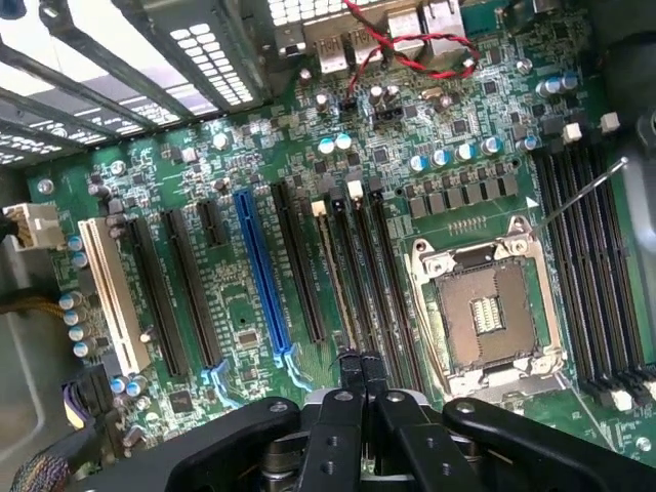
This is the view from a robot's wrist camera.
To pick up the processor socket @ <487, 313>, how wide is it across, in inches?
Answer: 3.0 in
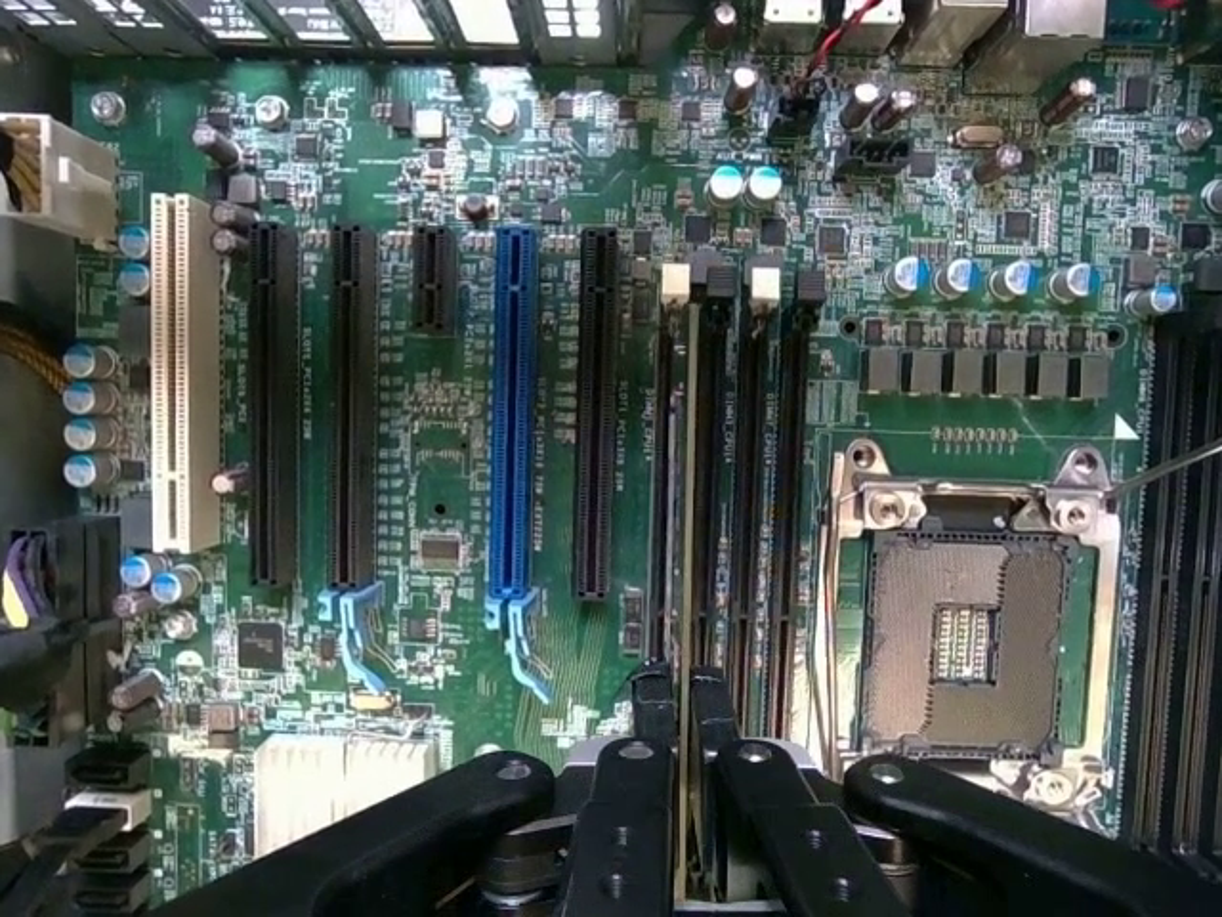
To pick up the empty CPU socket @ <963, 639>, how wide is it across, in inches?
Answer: 1.9 in
